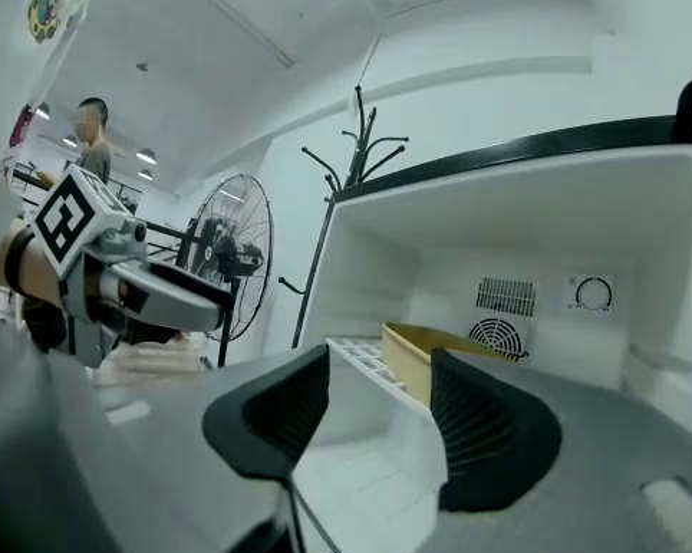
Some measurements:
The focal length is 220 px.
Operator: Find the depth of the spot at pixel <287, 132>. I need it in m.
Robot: 1.45 m
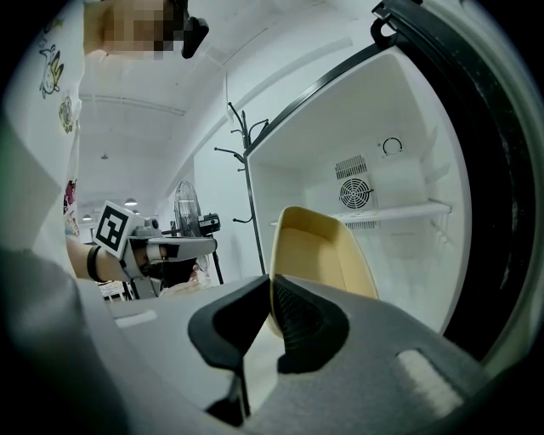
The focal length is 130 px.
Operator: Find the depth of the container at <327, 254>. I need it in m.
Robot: 0.17 m
